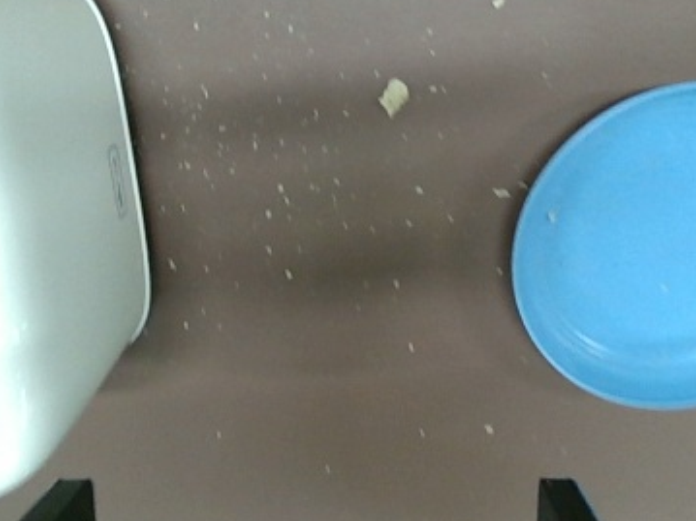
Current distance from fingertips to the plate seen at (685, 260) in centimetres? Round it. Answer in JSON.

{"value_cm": 35}

